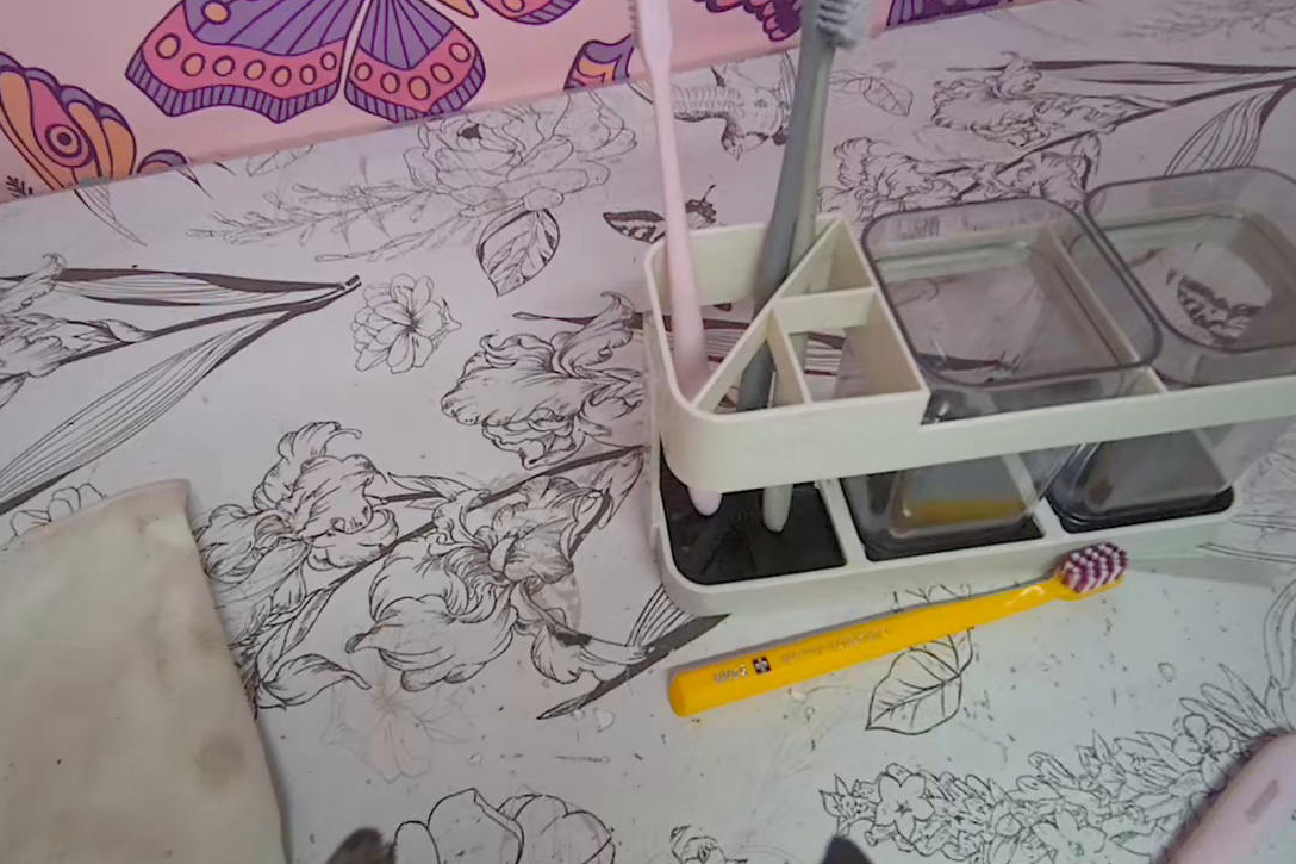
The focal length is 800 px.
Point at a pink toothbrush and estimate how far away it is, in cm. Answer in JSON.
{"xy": [1256, 806], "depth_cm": 25.8}
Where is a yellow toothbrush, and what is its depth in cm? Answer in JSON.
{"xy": [811, 657], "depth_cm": 29.4}
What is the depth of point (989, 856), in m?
0.261
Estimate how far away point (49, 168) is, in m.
0.514
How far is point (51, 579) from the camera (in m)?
0.324
